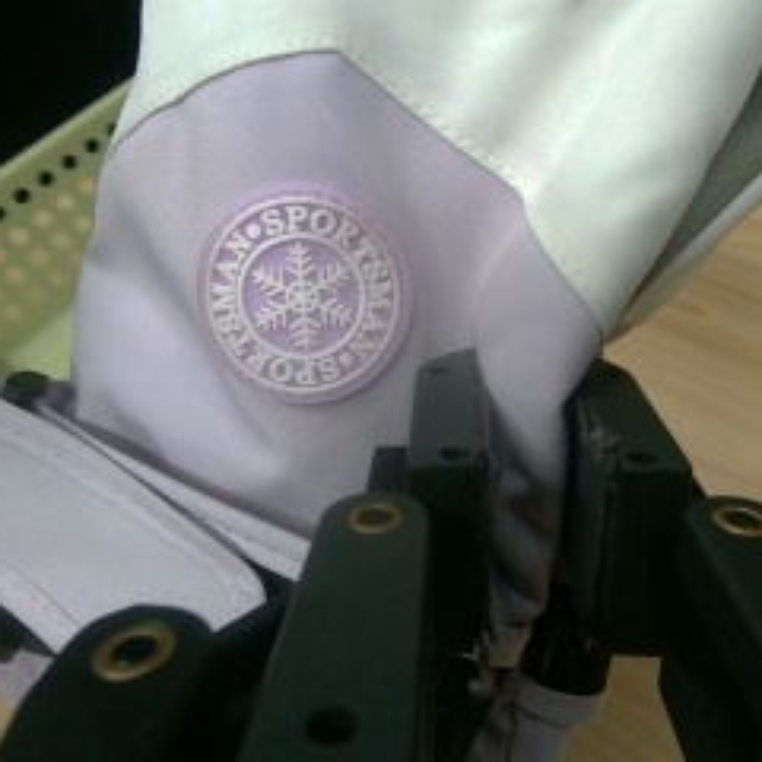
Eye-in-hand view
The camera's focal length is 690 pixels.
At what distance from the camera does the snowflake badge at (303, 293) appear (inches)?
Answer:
3.9
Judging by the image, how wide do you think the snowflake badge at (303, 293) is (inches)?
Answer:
1.1
